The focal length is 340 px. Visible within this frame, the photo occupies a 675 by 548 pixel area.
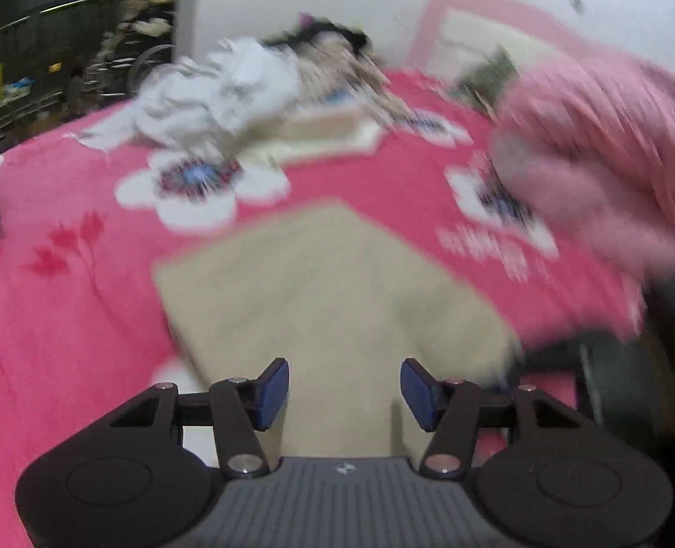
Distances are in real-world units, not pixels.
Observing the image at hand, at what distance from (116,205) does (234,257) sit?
23.6 centimetres

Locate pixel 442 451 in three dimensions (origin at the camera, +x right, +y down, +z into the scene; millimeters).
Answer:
(22, 38, 62)

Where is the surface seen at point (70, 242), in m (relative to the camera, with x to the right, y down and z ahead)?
(-0.305, -0.040, 0.293)

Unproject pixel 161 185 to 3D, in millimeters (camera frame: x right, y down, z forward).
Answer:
(-233, -120, 393)

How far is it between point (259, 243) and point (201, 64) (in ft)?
1.74

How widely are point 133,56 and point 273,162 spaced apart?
1.93 meters

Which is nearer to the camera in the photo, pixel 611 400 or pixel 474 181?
pixel 611 400

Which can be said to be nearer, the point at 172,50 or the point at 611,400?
the point at 611,400

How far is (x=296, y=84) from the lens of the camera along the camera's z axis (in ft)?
1.58

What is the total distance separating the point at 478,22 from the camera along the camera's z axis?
42.04 inches

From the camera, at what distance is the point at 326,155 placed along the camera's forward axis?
496mm

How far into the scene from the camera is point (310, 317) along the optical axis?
0.23m

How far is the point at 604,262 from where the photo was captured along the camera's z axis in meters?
0.45

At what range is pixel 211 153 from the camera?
0.46 meters

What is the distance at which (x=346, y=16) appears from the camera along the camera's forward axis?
4.839 feet

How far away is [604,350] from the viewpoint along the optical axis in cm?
17.7

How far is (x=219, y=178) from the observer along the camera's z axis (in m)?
0.42

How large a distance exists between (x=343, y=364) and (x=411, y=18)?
1.79 meters

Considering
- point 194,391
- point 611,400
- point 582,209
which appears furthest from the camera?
point 582,209

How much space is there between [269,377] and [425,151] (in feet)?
2.02

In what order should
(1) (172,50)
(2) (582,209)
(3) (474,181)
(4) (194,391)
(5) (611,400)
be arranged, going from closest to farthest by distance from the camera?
(5) (611,400), (4) (194,391), (2) (582,209), (3) (474,181), (1) (172,50)

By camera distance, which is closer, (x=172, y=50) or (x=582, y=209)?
(x=582, y=209)
